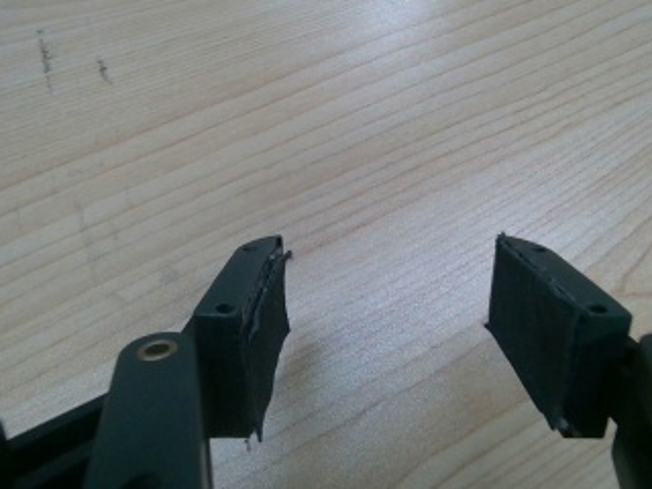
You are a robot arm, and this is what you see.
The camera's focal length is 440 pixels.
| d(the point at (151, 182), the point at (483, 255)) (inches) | 4 |
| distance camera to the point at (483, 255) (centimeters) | 13 |
